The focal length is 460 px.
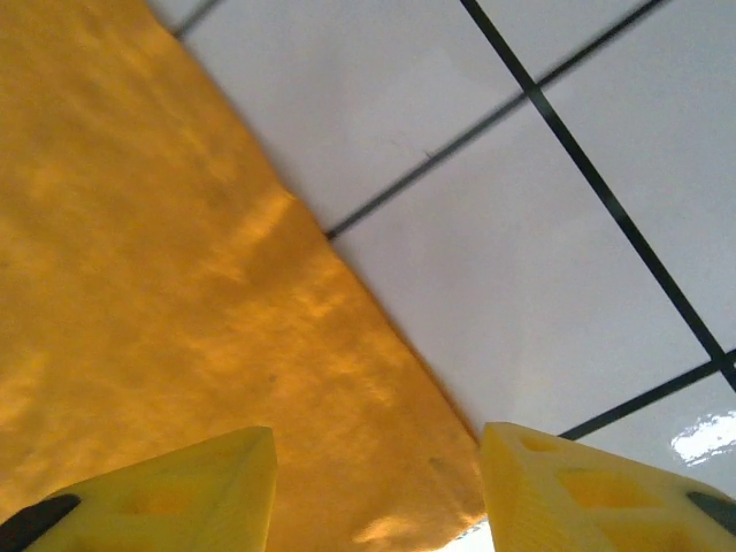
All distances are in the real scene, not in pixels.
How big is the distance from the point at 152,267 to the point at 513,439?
0.16 meters

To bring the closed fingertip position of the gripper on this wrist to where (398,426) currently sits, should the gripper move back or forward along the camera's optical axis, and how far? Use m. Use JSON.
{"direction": "forward", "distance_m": 0.068}

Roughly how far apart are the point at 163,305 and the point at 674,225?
183mm

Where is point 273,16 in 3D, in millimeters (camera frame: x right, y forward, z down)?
(-34, 164, -96)

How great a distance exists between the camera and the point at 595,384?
14.3 cm

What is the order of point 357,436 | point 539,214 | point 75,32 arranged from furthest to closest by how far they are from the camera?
point 75,32 > point 357,436 > point 539,214

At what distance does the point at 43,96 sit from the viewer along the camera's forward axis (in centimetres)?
19.3

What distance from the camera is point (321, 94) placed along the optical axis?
16.1 cm

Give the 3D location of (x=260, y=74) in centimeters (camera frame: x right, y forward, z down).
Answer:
(-4.0, 16.7, -7.6)

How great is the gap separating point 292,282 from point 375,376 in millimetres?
46

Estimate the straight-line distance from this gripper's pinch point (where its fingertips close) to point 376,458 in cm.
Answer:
7.7

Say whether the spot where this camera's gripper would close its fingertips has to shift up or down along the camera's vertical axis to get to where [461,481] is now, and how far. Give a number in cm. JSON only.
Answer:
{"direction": "down", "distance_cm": 3.5}

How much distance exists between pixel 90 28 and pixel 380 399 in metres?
0.19

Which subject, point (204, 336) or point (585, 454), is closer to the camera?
point (585, 454)

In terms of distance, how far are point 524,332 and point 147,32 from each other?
0.597ft

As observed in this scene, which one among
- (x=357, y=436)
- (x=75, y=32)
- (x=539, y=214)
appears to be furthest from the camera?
(x=75, y=32)

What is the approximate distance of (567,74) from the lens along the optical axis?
0.457 ft

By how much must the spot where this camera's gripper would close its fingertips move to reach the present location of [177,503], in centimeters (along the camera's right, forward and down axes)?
(-3.3, -2.0, 0.1)

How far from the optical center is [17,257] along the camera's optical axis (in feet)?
0.67

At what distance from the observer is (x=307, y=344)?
0.552ft

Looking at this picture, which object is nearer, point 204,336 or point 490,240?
point 490,240

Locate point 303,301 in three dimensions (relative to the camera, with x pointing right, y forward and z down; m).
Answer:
(-0.024, 0.167, 0.008)

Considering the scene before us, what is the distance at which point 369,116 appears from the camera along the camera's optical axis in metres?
0.16

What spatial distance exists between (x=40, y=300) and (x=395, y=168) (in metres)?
0.17

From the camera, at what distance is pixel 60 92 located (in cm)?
19.1

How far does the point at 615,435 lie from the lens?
143 millimetres

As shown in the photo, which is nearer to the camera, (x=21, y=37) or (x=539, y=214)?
(x=539, y=214)
